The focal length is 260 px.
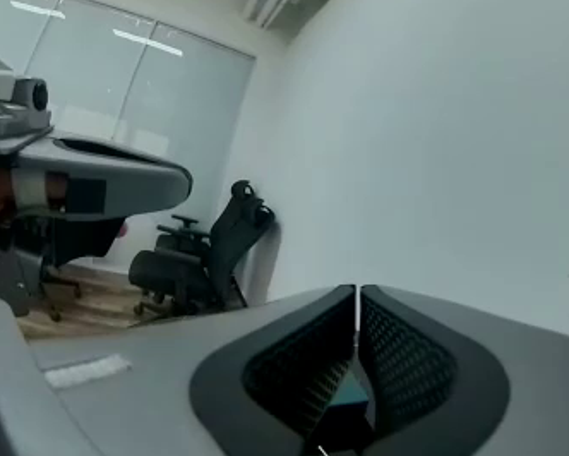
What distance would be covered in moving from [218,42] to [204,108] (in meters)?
0.670

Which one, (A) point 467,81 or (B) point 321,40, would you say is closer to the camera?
(A) point 467,81

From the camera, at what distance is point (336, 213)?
1.048 m

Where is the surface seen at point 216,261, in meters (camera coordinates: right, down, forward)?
(-0.446, 0.223, 1.810)

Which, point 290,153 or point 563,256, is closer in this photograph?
point 563,256

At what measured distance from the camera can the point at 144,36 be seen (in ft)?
6.418

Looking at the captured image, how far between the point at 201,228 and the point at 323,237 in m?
1.722

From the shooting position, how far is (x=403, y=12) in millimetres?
716

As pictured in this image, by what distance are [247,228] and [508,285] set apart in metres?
1.468

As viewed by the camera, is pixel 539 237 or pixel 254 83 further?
pixel 254 83

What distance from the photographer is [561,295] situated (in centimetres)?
30.6

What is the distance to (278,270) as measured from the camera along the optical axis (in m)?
1.594

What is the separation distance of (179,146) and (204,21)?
122.3 cm

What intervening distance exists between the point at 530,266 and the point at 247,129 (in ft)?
8.055

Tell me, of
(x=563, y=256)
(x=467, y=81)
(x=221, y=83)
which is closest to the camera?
(x=563, y=256)

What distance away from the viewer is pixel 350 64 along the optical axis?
3.486 feet

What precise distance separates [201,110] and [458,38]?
228.0 centimetres

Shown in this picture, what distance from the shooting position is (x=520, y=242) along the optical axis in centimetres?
38.5

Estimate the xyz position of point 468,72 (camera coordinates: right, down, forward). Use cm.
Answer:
(46.7, -39.6, 47.6)

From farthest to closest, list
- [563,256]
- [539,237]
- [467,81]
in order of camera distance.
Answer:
1. [467,81]
2. [539,237]
3. [563,256]

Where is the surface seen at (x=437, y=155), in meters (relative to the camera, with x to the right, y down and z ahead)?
(0.402, -0.183, 0.585)

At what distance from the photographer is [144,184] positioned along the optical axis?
0.454 feet

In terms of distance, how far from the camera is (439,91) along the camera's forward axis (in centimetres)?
57.2
